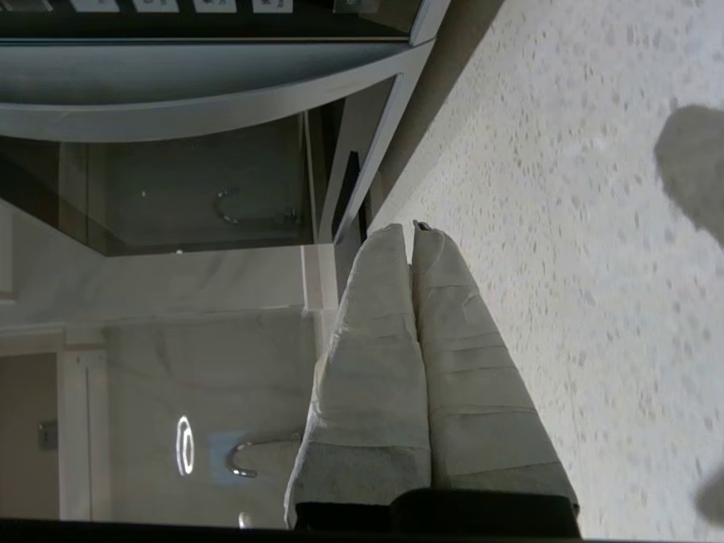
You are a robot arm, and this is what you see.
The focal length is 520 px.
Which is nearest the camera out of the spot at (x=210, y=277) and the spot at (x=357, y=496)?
spot at (x=357, y=496)

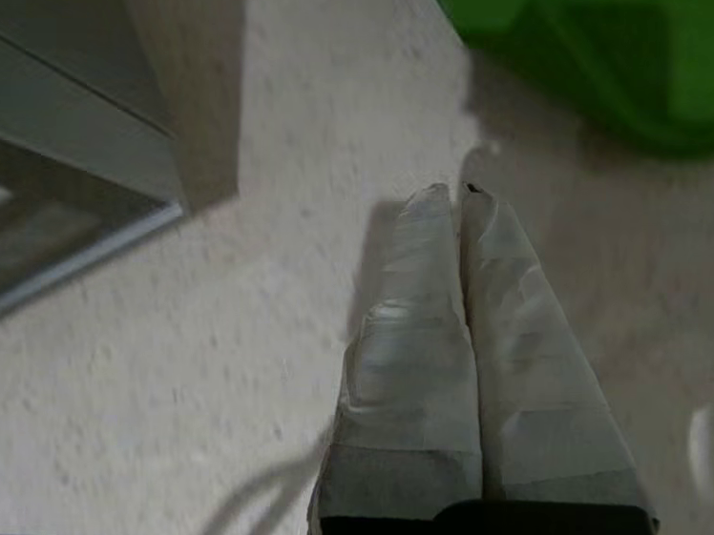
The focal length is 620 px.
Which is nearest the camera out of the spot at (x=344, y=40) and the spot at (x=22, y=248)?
spot at (x=22, y=248)

